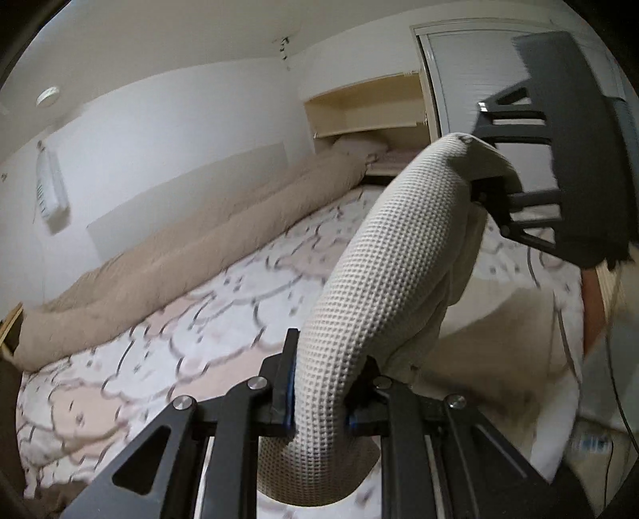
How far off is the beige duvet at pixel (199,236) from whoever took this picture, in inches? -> 36.0 in
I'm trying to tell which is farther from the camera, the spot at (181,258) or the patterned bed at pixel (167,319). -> The spot at (181,258)
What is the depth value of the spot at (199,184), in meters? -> 1.054 m
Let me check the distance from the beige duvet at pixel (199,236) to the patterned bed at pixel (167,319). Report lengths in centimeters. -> 36.6 cm
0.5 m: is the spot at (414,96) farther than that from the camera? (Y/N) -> Y
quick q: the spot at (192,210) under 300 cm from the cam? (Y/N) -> Y
